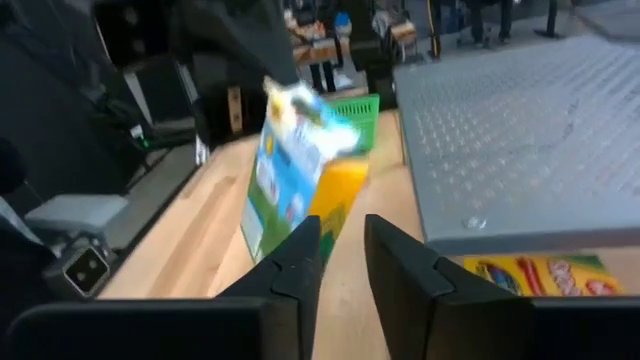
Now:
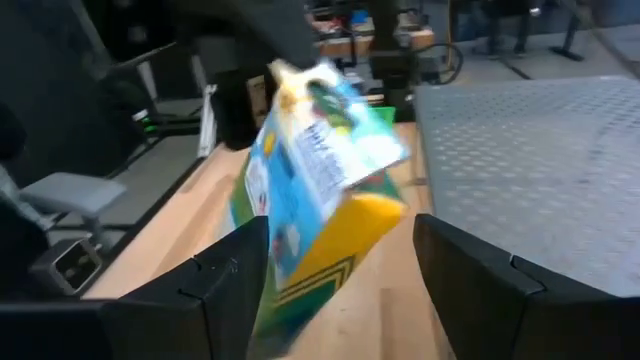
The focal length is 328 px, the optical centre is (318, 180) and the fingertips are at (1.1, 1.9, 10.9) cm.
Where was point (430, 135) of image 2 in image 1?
[410, 121]
